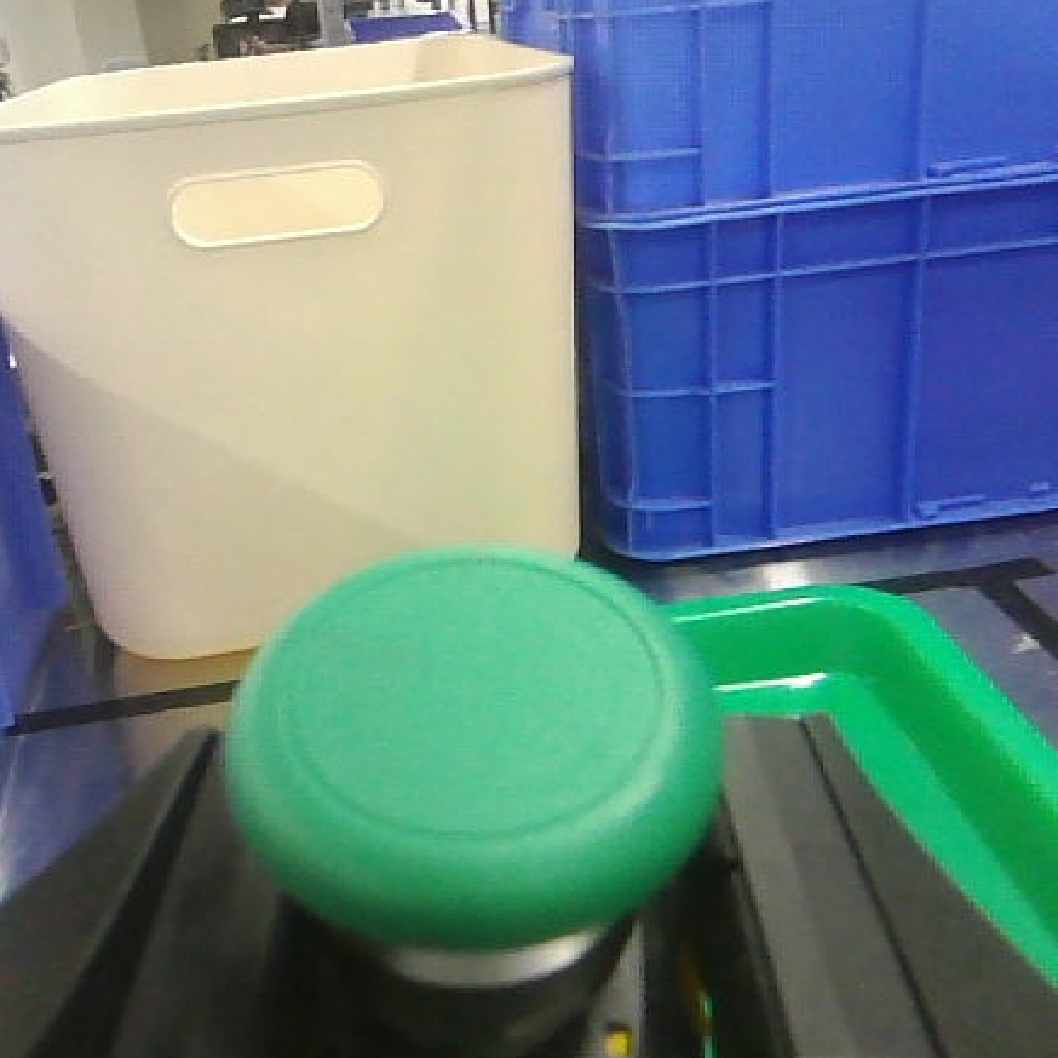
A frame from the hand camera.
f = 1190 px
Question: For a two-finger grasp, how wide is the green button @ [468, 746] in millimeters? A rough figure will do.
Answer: 35

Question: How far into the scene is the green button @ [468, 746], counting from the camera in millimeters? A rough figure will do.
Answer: 83

